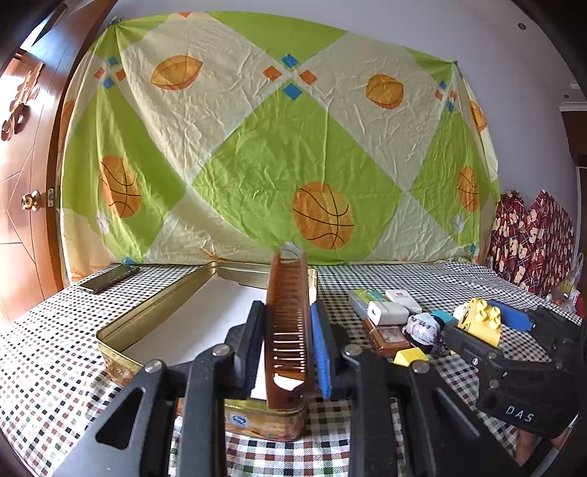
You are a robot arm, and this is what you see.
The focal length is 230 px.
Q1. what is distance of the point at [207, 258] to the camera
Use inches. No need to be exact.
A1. approx. 21 inches

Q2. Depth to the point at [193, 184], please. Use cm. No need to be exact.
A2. approx. 47 centimetres

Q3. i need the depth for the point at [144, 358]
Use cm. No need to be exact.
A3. approx. 18 centimetres

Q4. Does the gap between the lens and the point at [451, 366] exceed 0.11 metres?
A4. yes

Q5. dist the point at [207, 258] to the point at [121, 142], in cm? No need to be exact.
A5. approx. 39 centimetres

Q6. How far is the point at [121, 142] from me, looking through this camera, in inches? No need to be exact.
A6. approx. 16 inches

